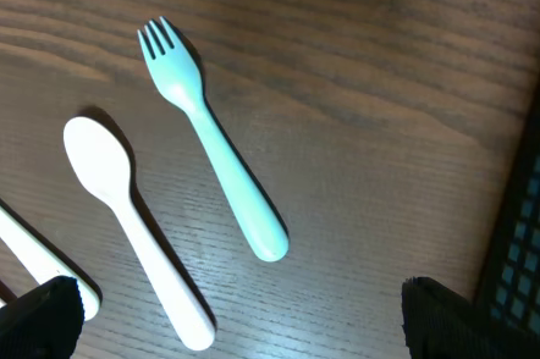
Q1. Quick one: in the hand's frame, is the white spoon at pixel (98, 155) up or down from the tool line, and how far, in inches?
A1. The up/down offset of the white spoon at pixel (98, 155) from the tool axis, in the end effector's frame, is 1.2 in down.

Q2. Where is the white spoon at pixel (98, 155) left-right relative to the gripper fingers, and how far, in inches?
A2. For the white spoon at pixel (98, 155): 3.2 in left.

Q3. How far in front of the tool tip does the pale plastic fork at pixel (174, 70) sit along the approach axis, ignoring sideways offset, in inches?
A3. That'd be 6.1 in.

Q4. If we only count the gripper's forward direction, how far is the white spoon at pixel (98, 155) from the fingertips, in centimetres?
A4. Estimated 14.1 cm.

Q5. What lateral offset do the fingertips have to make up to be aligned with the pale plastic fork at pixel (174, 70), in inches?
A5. Roughly 1.4 in left for the pale plastic fork at pixel (174, 70).

